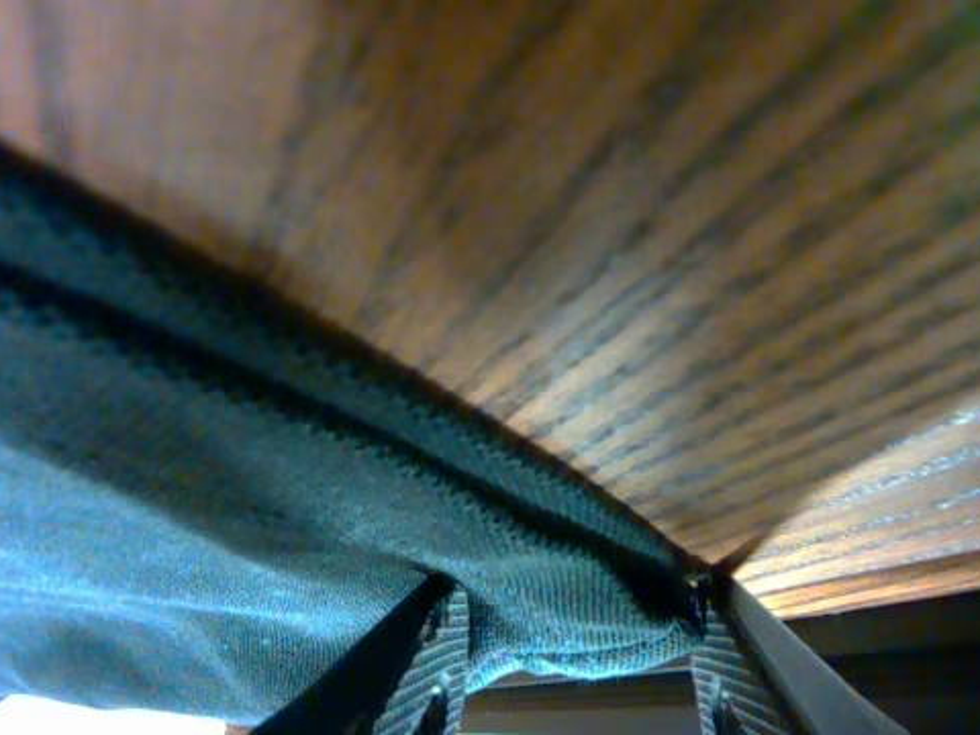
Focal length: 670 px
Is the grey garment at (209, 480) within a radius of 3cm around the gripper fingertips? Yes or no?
No
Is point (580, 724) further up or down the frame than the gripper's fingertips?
Down
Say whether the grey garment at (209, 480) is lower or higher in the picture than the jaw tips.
Higher
